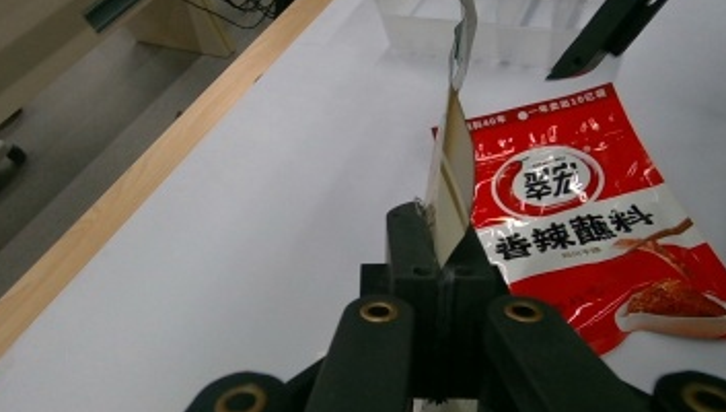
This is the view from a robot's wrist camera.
### Does the surface at (75, 396) sit beyond the 14 centimeters mark from the camera? (yes/no)
yes

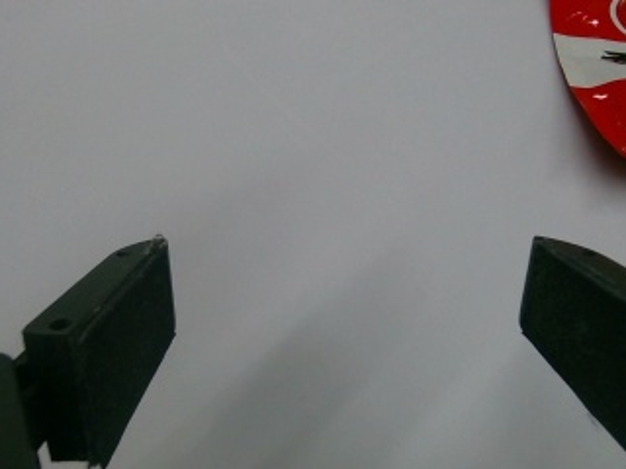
### Does the surface at (445, 448) sit beyond the 20 centimeters mark from the camera? (yes/no)
no

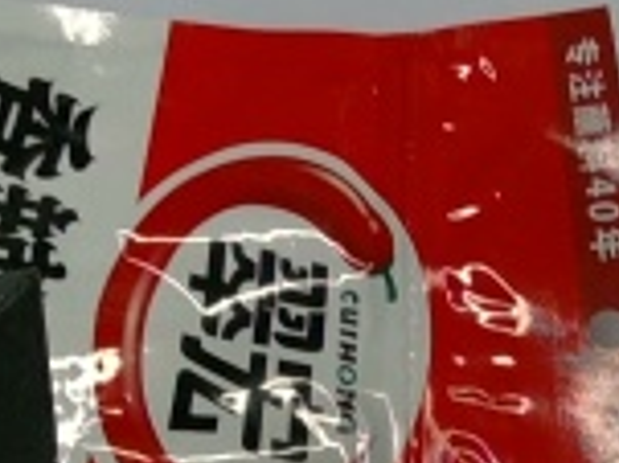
### Does the surface at (235, 415) sit beyond the 7 centimeters mark from the camera? (yes/no)
yes

